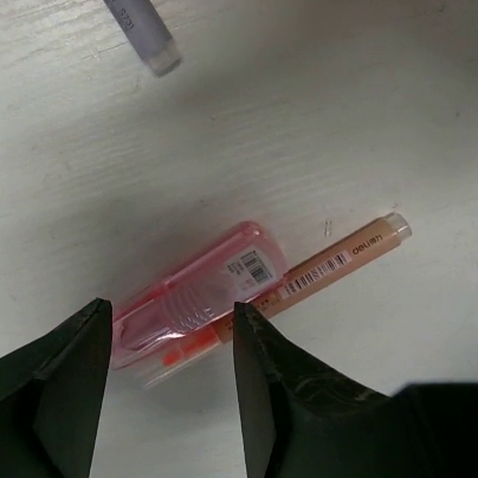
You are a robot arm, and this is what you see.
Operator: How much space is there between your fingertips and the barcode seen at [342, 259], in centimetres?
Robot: 7 centimetres
